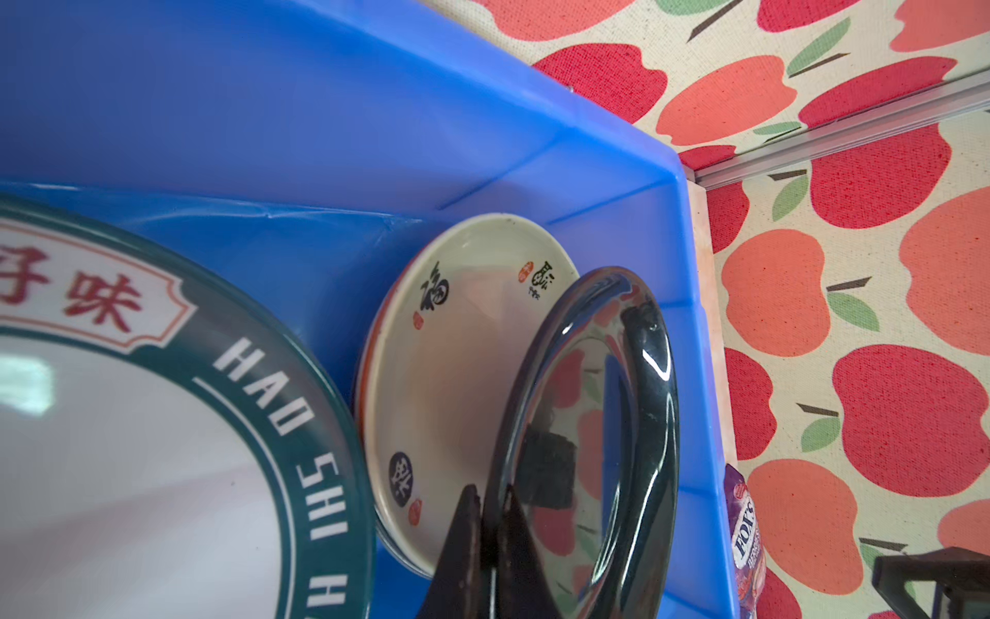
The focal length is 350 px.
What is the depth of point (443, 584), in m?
0.062
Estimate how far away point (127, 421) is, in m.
0.086
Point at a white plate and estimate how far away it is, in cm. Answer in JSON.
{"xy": [134, 455], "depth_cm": 8.7}
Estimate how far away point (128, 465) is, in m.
0.086
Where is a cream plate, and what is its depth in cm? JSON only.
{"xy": [445, 375], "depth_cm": 15.3}
